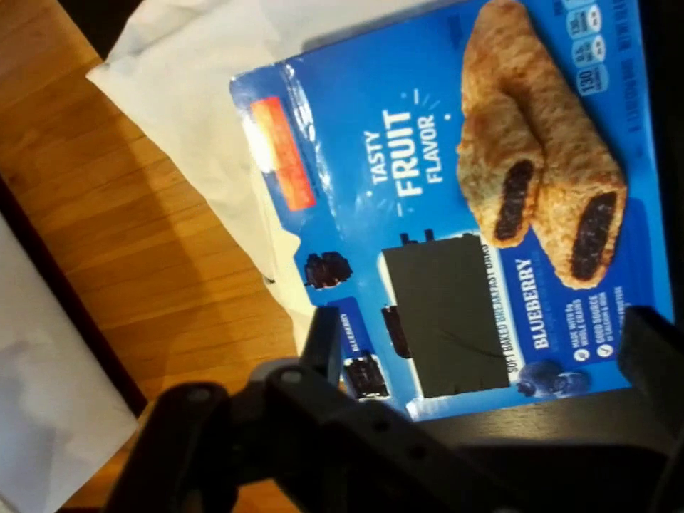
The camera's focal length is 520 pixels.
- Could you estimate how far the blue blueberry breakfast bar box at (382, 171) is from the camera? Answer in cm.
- 26 centimetres
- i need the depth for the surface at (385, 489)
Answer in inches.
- 3 inches
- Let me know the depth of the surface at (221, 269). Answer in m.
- 1.45 metres
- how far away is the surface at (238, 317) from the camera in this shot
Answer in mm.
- 1503 millimetres
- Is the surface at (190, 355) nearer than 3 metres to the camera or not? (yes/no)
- yes
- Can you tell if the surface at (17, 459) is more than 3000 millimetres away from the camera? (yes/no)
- no
